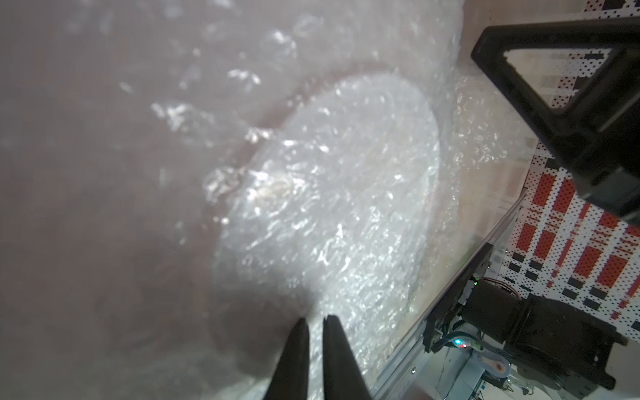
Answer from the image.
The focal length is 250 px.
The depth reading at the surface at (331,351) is 76 millimeters.
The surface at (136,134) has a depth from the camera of 50 millimeters.
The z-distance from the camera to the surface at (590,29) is 116 millimeters.
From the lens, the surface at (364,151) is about 85 millimeters away.
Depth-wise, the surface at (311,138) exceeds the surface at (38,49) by 28 millimeters.
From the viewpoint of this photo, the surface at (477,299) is 351 millimeters away.
